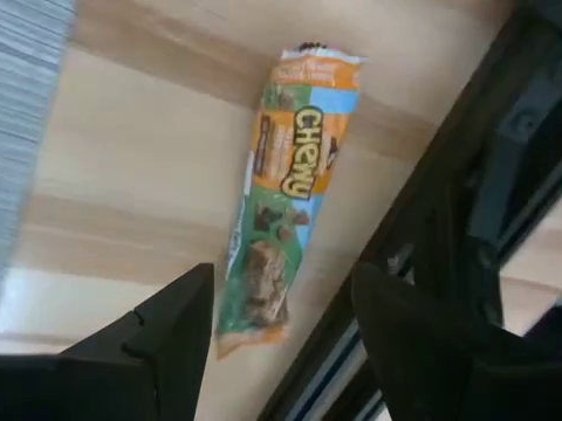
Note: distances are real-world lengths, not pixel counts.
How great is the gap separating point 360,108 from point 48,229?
0.467 ft

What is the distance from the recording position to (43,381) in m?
0.034

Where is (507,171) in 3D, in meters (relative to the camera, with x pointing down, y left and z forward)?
(-0.018, -0.104, 0.185)

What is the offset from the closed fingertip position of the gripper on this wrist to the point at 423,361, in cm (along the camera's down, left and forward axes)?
(0.9, -2.5, -3.6)

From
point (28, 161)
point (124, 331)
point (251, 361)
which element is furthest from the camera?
point (251, 361)

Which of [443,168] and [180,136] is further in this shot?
[443,168]

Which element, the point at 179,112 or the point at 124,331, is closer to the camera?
the point at 124,331

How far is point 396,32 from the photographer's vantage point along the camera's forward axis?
158 mm

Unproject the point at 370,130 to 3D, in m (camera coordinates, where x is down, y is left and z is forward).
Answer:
(-0.036, -0.040, 0.176)

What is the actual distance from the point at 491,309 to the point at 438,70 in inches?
4.13

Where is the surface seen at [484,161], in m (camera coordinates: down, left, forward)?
(-0.022, -0.092, 0.182)

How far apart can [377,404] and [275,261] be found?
0.172 m

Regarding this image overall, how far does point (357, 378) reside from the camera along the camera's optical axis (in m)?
0.257

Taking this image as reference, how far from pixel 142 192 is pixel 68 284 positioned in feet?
0.196

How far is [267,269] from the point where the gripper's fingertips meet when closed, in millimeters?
69

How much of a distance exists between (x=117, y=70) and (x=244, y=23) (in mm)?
49

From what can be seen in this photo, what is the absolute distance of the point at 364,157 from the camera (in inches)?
7.19

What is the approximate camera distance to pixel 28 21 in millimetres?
114

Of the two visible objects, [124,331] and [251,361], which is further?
[251,361]

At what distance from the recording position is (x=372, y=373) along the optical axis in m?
0.258

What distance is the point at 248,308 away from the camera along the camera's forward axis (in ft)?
0.609

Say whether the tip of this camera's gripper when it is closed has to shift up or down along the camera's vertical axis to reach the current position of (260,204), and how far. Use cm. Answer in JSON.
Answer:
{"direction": "up", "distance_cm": 2.2}

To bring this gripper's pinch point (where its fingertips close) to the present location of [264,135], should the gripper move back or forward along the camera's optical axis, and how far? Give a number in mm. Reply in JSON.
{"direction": "forward", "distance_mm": 40}

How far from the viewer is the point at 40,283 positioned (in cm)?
16.4

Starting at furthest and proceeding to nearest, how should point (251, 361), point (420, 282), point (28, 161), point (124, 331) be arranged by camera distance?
1. point (251, 361)
2. point (420, 282)
3. point (28, 161)
4. point (124, 331)

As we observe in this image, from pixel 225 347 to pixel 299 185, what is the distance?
0.324 feet

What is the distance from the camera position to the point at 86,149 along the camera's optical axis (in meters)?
0.140
